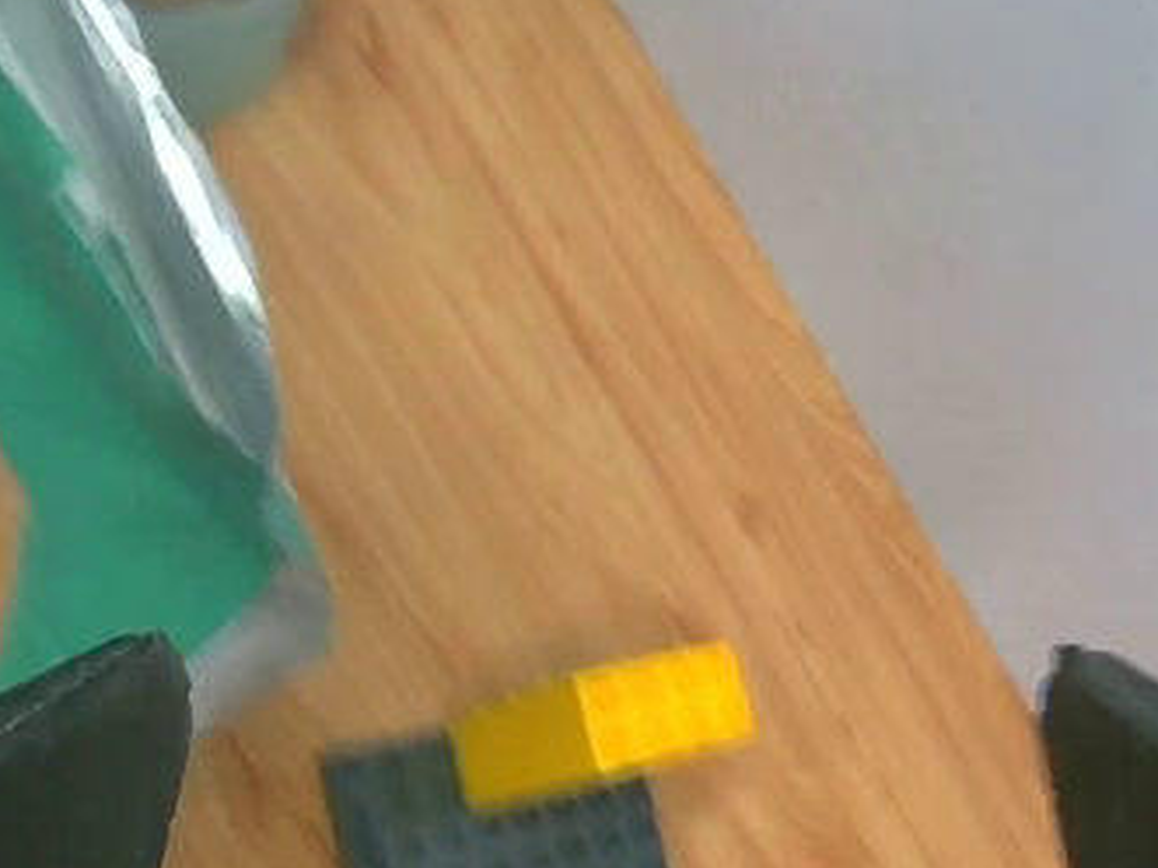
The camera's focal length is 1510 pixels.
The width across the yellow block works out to 4 centimeters.
